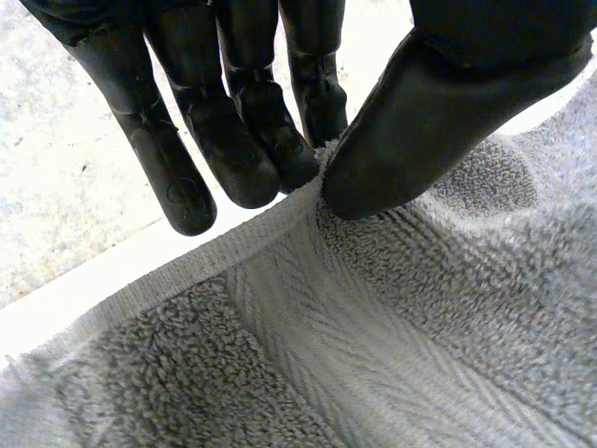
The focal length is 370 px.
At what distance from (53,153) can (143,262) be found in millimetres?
178

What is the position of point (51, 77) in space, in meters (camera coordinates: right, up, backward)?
(-0.273, 0.165, -0.401)

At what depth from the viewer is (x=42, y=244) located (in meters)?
0.420

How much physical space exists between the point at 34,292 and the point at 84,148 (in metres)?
0.175

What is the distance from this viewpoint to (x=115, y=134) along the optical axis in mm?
443

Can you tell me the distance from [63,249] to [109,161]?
0.119 meters

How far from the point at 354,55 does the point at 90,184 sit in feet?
1.507

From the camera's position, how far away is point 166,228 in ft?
1.457

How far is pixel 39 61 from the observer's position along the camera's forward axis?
1.289 feet

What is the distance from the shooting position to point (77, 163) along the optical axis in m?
0.426

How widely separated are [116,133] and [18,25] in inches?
5.29

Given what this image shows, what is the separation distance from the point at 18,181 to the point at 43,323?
17.2cm

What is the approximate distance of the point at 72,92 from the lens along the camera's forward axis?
1.355 ft

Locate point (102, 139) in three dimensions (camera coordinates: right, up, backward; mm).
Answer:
(-236, 105, -436)

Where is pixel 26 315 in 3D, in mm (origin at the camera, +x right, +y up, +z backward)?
(-273, -89, -363)

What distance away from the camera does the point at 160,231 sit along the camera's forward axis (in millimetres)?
441

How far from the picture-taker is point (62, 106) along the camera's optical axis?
41.0cm

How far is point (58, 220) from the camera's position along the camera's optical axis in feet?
1.394
